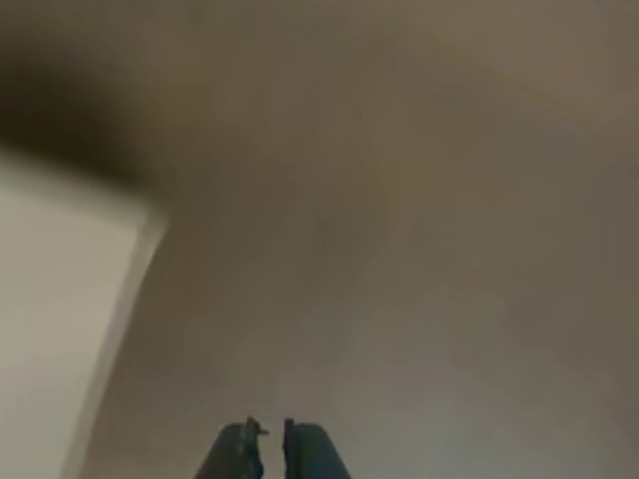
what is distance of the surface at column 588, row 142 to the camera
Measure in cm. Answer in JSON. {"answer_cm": 47}
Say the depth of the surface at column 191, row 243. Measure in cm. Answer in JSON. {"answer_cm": 43}
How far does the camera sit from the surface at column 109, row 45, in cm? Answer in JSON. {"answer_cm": 43}
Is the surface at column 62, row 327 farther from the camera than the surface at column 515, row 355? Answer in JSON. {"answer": false}
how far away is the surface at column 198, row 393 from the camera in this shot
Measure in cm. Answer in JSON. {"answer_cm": 42}
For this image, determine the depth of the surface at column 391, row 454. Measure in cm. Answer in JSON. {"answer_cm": 43}
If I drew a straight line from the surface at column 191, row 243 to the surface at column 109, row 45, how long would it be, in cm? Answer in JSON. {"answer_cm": 12}
